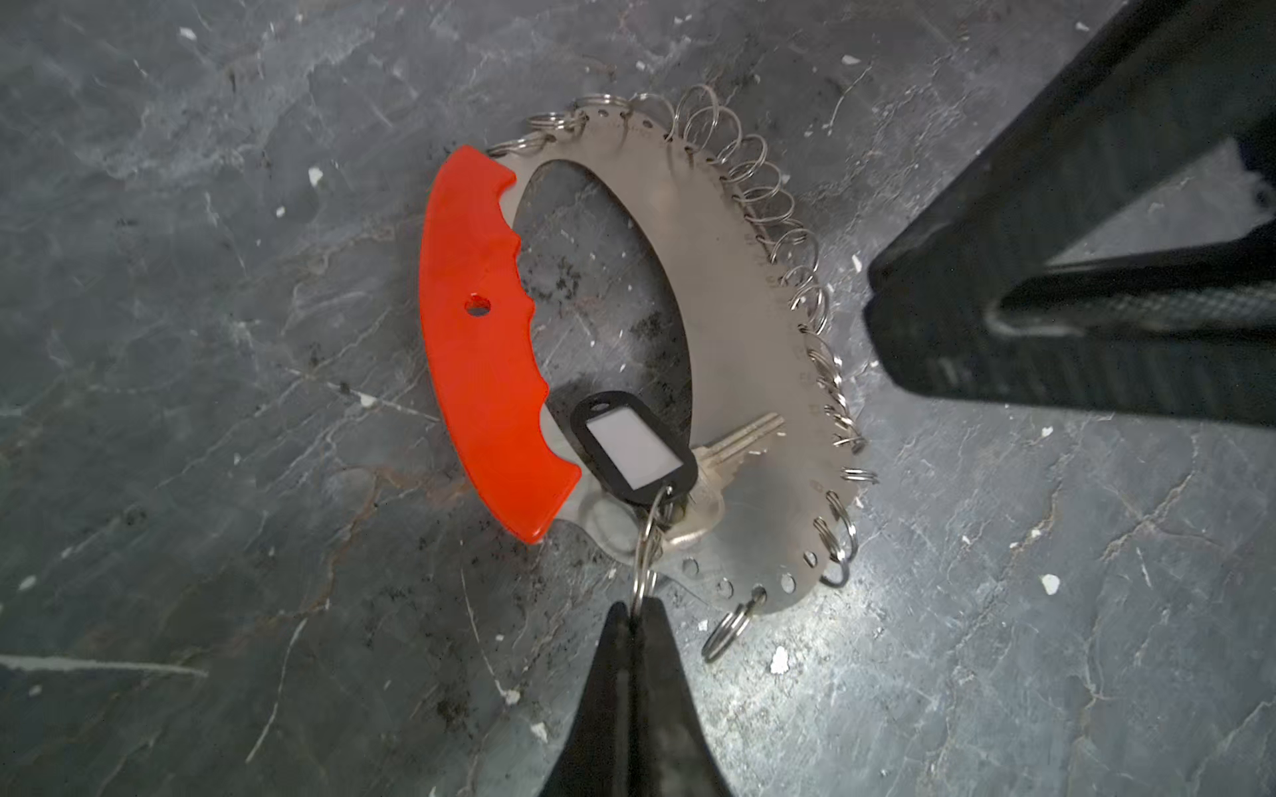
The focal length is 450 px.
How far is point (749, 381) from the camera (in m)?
0.162
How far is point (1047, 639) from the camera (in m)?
0.160
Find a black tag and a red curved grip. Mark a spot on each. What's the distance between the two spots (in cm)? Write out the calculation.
Black tag: at (640, 457), depth ≈ 14.0 cm
Red curved grip: at (476, 305), depth ≈ 15.0 cm
Difference across the image ≈ 7.2 cm
Depth difference = 15.0 − 14.0 = 1.0 cm
Distance = √(difference across the image² + depth difference²) = √(7.2² + 1.0²) = 7.3 cm
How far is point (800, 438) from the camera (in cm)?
16.1
